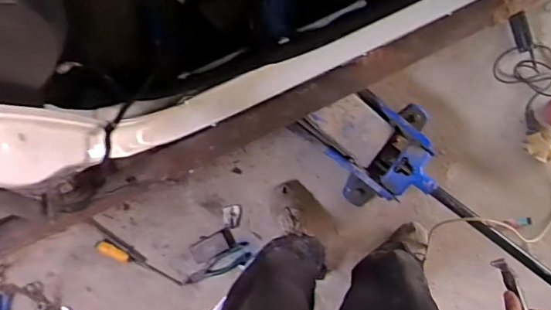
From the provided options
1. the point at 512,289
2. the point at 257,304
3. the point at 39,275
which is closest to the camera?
the point at 512,289

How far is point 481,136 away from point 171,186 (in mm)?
902

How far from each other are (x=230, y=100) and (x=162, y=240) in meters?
0.64

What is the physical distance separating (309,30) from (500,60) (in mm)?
697

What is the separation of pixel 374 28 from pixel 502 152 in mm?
623

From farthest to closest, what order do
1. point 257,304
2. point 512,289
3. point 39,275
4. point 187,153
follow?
point 39,275 → point 187,153 → point 257,304 → point 512,289

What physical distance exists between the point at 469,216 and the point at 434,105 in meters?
0.35

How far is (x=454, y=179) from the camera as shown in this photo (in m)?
1.35

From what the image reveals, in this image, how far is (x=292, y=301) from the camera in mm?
866

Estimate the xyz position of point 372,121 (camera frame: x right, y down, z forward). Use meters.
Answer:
(0.249, -0.085, 1.195)

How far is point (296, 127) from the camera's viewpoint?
49.35 inches

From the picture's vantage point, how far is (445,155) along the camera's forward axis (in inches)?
52.57

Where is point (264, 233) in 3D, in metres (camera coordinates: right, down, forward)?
(-0.025, 0.219, 1.354)

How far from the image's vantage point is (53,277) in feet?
4.68

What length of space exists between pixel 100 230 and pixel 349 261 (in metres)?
0.71

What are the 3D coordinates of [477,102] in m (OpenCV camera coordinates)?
(0.574, -0.149, 1.294)

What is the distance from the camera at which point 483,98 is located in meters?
1.29

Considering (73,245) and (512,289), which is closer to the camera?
(512,289)

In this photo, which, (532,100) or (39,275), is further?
(39,275)

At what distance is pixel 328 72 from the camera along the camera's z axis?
99.4cm

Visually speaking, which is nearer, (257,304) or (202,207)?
(257,304)

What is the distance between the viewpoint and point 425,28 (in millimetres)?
970

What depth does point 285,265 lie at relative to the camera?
3.393ft
